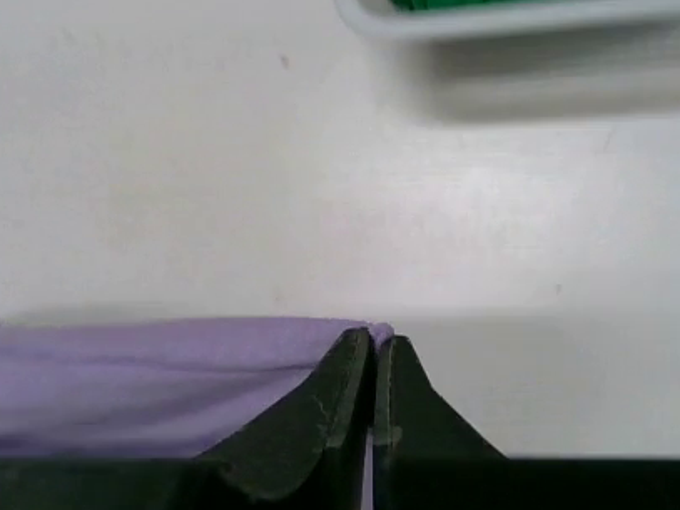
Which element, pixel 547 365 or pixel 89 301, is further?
pixel 89 301

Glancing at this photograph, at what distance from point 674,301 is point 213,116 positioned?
1.211 ft

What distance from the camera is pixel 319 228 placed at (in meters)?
0.49

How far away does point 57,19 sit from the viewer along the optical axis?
60.0 cm

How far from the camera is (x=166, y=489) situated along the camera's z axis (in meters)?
0.04

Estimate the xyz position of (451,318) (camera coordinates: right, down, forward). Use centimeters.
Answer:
(7.8, 4.4, 45.0)

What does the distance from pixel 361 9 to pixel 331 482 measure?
0.35 metres

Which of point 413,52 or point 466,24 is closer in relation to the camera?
point 466,24

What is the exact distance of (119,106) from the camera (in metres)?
0.57

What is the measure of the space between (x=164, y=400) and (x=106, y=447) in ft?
0.14

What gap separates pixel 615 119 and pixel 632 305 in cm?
12.6

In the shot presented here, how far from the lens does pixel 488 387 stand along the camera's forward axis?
436 millimetres

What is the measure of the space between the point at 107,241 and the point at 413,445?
20.21 inches

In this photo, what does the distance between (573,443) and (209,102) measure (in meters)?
0.38

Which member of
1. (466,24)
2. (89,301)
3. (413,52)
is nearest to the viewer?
(466,24)

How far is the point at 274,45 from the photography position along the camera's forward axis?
52.3 cm

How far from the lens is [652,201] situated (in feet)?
1.36

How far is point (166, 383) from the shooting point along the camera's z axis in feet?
1.25

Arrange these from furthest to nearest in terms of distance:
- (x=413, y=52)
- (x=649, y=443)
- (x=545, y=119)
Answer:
(x=413, y=52) → (x=545, y=119) → (x=649, y=443)

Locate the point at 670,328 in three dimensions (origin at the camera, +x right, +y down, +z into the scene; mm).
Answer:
(214, 47, 402)

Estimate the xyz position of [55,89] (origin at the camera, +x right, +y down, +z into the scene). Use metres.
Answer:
(-0.244, -0.142, 0.592)

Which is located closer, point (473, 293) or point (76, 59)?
point (473, 293)

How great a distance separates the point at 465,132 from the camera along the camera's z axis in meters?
0.46
